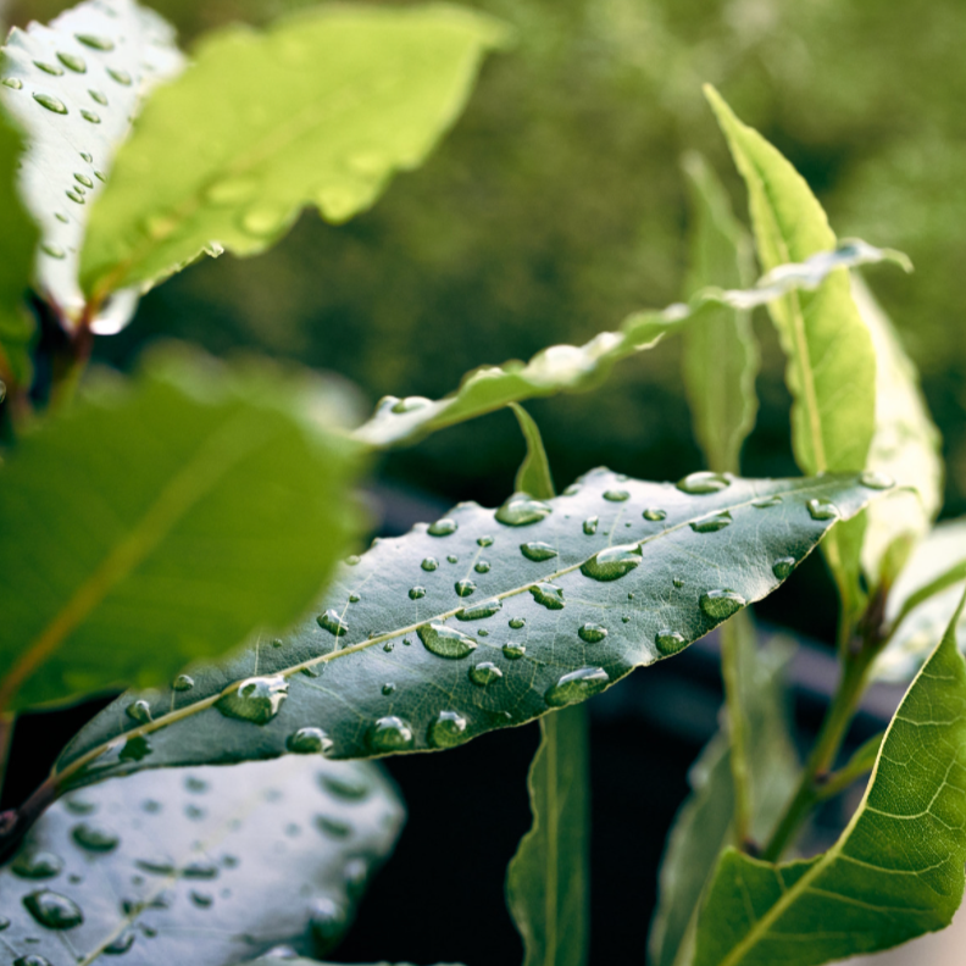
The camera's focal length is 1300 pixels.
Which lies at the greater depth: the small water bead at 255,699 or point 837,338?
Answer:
Point 837,338.
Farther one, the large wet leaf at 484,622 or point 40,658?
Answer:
The large wet leaf at 484,622.
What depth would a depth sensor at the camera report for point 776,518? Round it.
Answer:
13 cm.
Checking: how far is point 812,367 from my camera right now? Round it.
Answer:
15 cm.
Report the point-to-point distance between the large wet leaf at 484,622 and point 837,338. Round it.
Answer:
5 cm.
